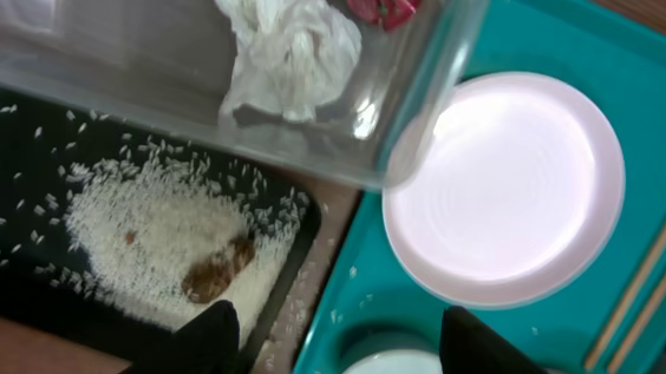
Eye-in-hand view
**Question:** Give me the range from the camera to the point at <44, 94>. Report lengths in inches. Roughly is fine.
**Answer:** Seen from the camera, the point at <44, 94> lies at a depth of 11 in.

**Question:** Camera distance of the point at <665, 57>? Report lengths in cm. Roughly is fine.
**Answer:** In this image, the depth of the point at <665, 57> is roughly 28 cm.

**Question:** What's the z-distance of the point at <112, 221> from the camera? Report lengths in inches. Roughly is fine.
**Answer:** The point at <112, 221> is at a depth of 12 in.

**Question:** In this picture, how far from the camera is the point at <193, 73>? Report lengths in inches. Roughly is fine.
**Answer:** The depth of the point at <193, 73> is 11 in.

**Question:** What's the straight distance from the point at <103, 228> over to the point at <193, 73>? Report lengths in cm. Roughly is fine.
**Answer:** distance from the point at <103, 228> to the point at <193, 73> is roughly 15 cm

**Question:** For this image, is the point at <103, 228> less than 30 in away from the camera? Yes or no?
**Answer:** Yes.

